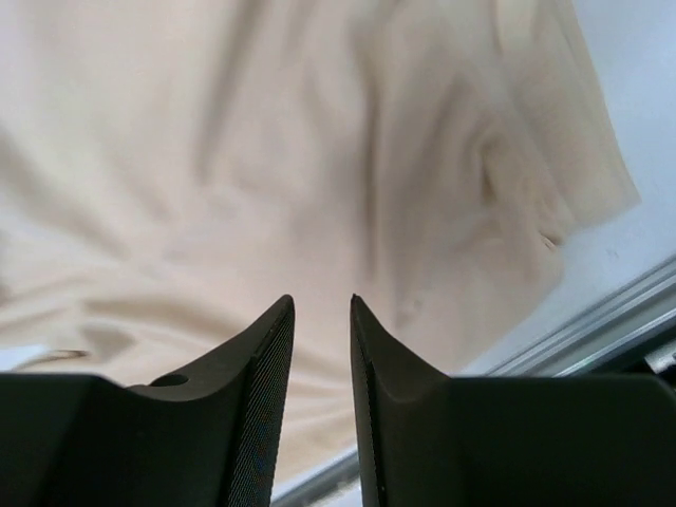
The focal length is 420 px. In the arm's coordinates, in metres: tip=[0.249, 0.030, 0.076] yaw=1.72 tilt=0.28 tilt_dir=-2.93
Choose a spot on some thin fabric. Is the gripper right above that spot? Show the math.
Thin fabric: pixel (212, 157)
Spot straight below the gripper: (328, 215)
Gap right in the image ≈ -0.053 m
Gap up in the image ≈ 0.029 m
Image right, in the arm's axes = (cos(yaw), sin(yaw)) = (cos(1.72), sin(1.72)) = (-0.149, 0.989)
Image up, in the arm's axes = (-sin(yaw), cos(yaw)) = (-0.989, -0.149)
Move = gap right × image right + gap up × image up = -0.053 × (-0.149, 0.989) + 0.029 × (-0.989, -0.149) = (-0.021, -0.057) m
Goal = tip + move = (0.249, 0.030) + (-0.021, -0.057) = (0.228, -0.027) m
Distance to move = √((-0.021)² + (-0.057)²) = 0.061 m
Lined up (within 0.02 m)? 0.061 ≥ 0.02, so no
